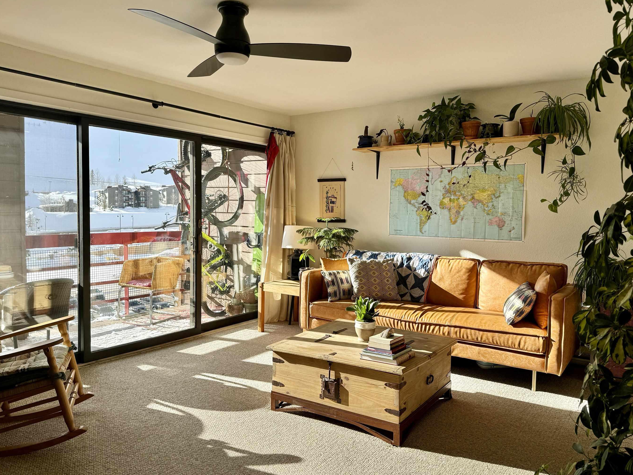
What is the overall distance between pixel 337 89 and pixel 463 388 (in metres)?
3.01

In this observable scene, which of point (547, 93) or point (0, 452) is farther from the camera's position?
point (547, 93)

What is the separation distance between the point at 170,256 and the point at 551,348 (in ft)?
11.5

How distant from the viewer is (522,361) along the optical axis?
3569 millimetres

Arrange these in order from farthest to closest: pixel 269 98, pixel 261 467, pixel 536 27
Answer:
1. pixel 269 98
2. pixel 536 27
3. pixel 261 467

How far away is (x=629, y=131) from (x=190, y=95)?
4373 mm

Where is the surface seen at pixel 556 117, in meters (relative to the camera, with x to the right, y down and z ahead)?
(2.01, -1.01, 3.96)

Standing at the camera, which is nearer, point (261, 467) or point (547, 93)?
point (261, 467)

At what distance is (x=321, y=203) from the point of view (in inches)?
231

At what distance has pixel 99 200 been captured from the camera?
162 inches

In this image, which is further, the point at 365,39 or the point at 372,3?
the point at 365,39

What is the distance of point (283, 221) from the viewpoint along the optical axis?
584cm

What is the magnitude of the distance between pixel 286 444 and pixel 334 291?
6.65ft

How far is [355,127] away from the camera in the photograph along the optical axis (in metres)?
5.55

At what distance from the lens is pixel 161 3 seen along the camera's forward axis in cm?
277

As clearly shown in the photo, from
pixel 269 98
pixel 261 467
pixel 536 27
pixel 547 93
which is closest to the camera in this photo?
pixel 261 467

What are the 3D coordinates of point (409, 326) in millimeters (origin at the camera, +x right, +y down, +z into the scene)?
(796, 766, 4058)

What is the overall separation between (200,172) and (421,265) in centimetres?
249

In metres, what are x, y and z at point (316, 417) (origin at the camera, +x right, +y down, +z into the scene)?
(0.00, 1.17, 3.07)

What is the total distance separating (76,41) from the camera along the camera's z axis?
339 cm

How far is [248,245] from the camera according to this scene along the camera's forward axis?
5.72m

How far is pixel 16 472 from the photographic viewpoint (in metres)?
2.39

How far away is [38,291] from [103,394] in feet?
3.51
